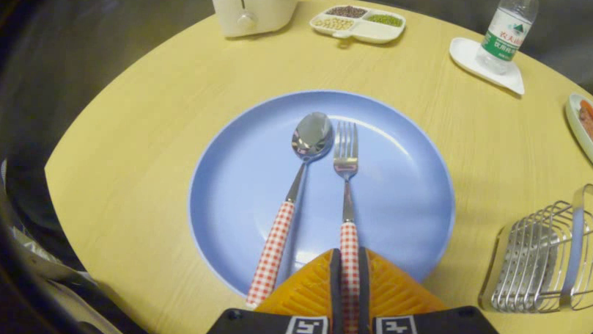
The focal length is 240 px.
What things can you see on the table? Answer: A large plate, spoon, fork, bottle, divided dish, wire rack, smaller dishes and a white object at the back
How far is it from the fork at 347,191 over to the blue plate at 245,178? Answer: Approx. 3.7 in
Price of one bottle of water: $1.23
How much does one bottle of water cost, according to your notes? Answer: $1.23
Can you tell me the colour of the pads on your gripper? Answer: Orange, with black parts
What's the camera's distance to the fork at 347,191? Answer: Approx. 7.5 in
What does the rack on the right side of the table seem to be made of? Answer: It seems to be made of metal wire.
